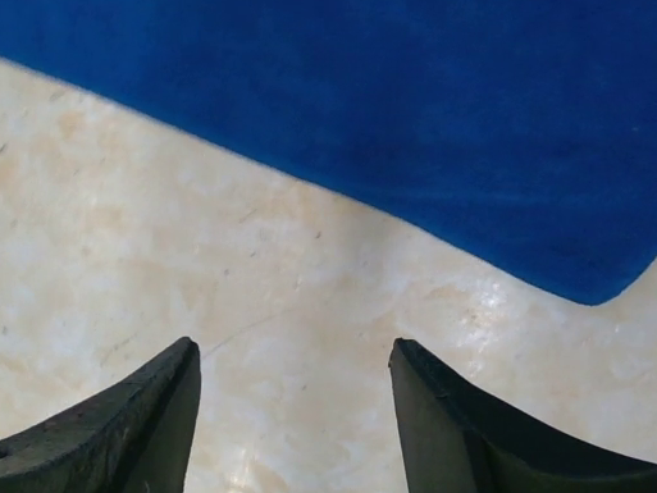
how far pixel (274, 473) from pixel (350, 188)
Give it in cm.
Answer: Measured point to point, pixel (274, 473) and pixel (350, 188) are 16.4 centimetres apart.
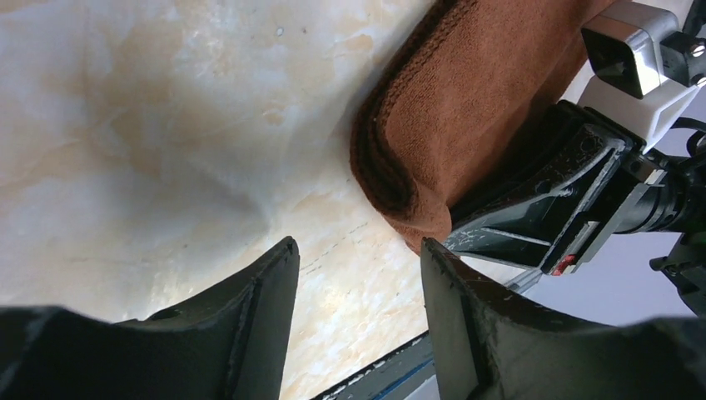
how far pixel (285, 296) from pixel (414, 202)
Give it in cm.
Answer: Measured point to point, pixel (285, 296) and pixel (414, 202) are 7.0 centimetres apart.
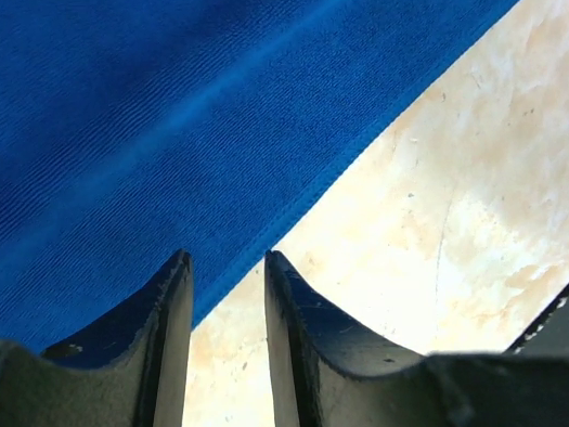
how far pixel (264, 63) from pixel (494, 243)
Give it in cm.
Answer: Measured point to point, pixel (264, 63) and pixel (494, 243) are 18.4 centimetres apart.
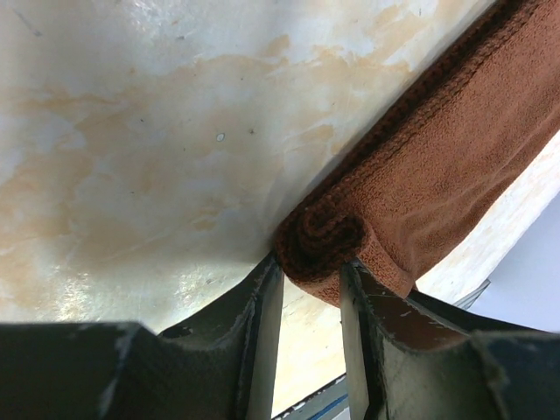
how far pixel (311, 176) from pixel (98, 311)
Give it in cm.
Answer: Measured point to point, pixel (311, 176) and pixel (98, 311) are 7.7 centimetres apart.
